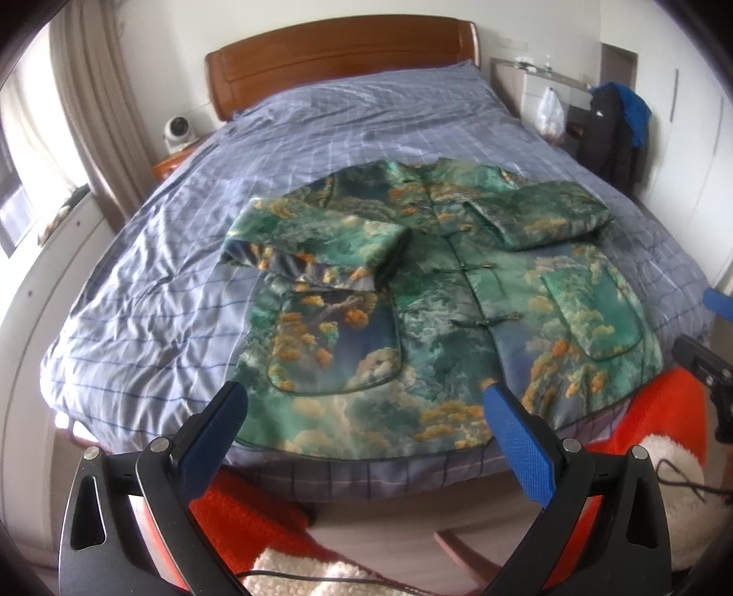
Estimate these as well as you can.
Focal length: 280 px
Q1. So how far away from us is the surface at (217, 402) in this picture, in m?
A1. 0.092 m

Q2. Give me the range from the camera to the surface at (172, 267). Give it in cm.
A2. 47.1 cm

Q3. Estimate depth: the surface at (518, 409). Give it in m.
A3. 0.086 m

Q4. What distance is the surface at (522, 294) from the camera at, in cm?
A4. 30.7 cm

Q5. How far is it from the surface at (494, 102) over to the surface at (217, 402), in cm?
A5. 177.5 cm

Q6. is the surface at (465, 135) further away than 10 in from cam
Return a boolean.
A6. true

